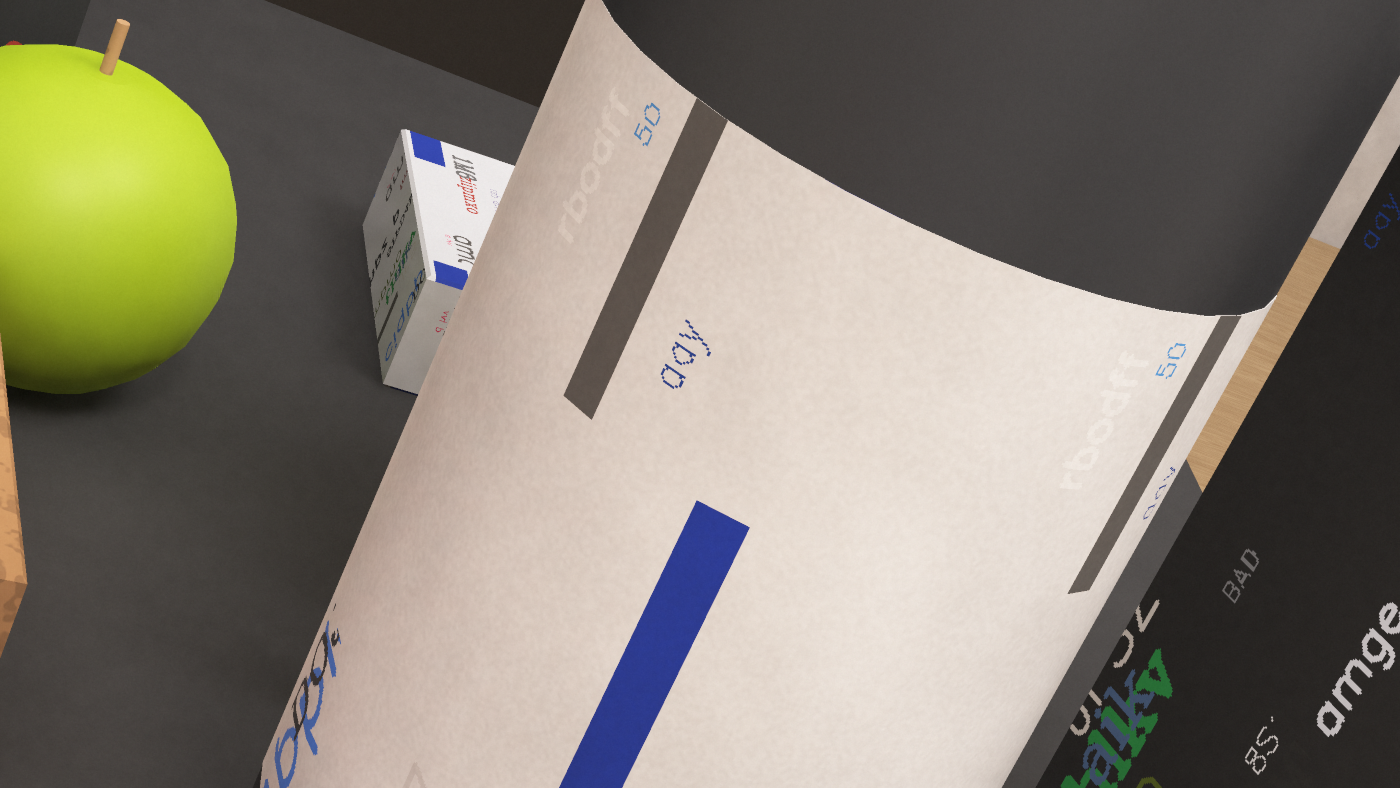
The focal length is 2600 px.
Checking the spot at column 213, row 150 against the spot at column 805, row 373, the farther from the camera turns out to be the spot at column 213, row 150.
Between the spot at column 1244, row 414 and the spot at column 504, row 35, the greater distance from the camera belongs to the spot at column 1244, row 414.
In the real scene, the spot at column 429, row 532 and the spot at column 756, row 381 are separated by 0.051m, point to point.
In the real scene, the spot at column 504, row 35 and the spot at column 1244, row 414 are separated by 2.545m, point to point.
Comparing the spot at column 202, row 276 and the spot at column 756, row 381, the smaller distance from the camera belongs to the spot at column 756, row 381.
